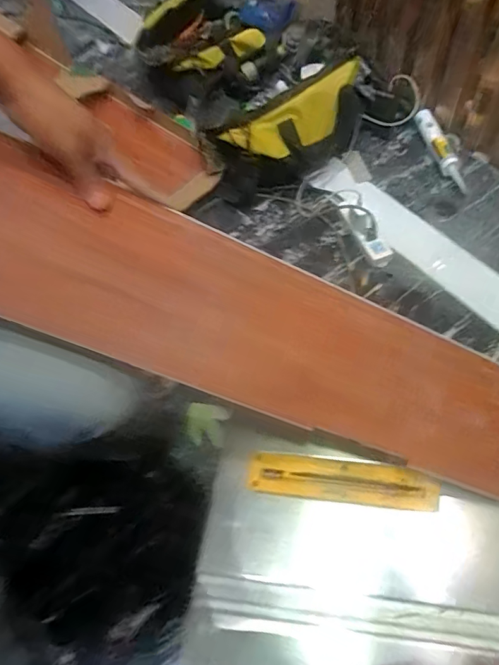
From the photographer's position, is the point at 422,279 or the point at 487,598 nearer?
the point at 487,598

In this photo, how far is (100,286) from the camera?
44.5cm

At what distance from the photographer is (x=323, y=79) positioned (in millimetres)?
1063

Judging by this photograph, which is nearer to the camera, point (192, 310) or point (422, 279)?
point (192, 310)

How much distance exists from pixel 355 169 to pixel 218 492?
954 mm

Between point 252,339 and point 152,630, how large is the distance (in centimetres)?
57.5

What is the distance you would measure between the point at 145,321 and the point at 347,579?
1.221 feet

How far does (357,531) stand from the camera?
20.10 inches

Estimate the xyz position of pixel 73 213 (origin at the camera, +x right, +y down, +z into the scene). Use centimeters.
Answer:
(-16.9, -11.6, 46.8)

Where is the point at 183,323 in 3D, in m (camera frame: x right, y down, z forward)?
(-0.060, -0.006, 0.450)

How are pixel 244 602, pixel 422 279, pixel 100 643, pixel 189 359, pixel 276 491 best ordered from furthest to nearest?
pixel 422 279 > pixel 100 643 > pixel 276 491 > pixel 244 602 > pixel 189 359

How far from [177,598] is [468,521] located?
1.697 ft

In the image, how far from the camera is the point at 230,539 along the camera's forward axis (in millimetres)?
523

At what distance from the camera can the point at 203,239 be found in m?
0.50

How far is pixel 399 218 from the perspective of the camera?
3.528 feet

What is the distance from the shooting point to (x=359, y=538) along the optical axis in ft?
1.66

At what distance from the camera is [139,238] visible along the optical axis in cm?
47.9

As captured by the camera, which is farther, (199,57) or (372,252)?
(199,57)

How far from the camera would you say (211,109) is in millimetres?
1190

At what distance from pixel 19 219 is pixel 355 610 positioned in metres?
0.54

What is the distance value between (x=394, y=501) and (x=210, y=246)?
379 millimetres

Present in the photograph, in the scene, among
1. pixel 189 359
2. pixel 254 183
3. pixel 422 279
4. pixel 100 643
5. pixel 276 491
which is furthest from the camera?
pixel 254 183

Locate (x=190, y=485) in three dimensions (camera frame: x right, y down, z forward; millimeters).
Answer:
(-100, 293, 830)
